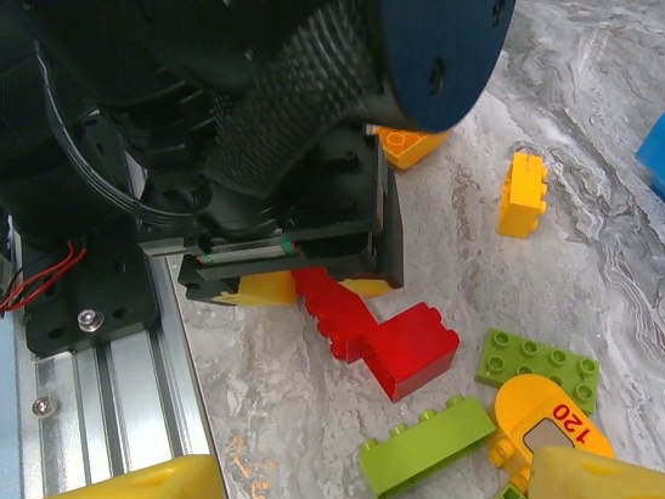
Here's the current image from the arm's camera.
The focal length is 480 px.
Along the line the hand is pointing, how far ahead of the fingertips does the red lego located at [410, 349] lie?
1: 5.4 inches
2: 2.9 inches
1
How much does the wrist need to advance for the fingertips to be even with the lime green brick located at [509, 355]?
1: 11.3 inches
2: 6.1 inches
2
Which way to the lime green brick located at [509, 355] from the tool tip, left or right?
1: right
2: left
1
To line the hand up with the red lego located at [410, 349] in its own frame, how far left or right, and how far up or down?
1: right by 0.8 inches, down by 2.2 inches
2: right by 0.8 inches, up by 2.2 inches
1
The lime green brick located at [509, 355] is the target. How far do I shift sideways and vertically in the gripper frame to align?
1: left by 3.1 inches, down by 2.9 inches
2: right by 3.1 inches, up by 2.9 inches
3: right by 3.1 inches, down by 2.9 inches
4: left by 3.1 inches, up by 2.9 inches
3
